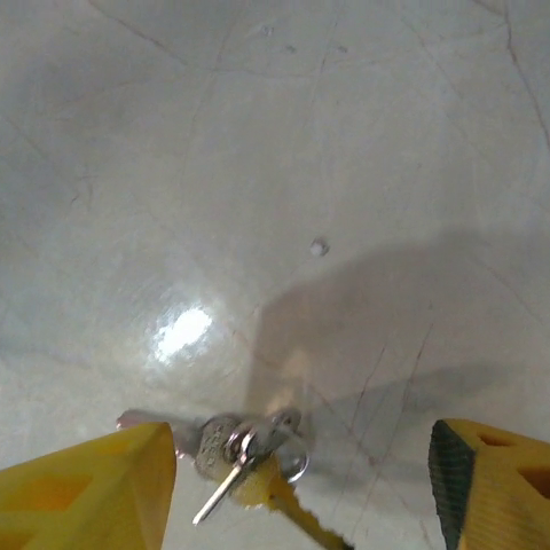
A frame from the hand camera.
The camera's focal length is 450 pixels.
To bring the tool in line with the thin key at (215,493), nudge it left.
The remaining forward travel before the fingers are even with the thin key at (215,493) is 0.01 m.
In the gripper frame, the thin key at (215,493)'s up/down displacement from the approach line is 0.03 m down.
The sideways correction needed to align the end effector with the padlock at (214,445) is 0.02 m to the left.
